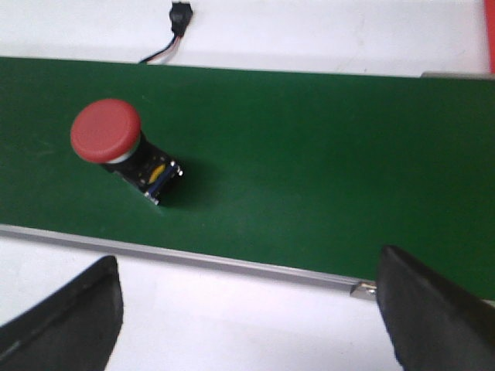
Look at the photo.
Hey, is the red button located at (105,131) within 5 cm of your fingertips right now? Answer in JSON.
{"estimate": false}
